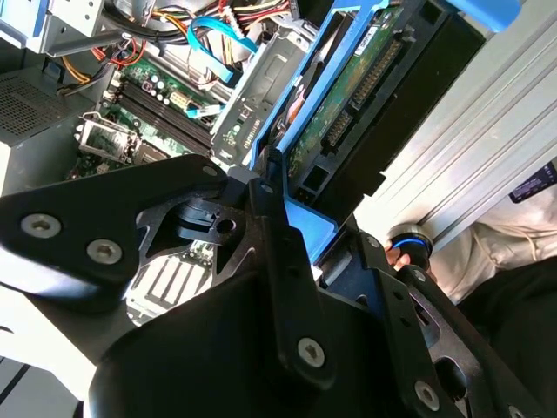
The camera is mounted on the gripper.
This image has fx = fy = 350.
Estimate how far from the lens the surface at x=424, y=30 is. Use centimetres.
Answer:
Maybe 10.2 centimetres.
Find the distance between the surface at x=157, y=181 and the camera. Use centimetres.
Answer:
9.4 centimetres, roughly.
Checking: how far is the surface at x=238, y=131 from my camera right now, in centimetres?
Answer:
Roughly 30.1 centimetres.
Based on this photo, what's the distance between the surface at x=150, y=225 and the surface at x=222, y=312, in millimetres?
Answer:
Roughly 34 millimetres.
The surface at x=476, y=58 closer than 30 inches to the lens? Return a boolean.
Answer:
true
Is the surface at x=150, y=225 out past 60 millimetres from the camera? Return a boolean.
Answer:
true
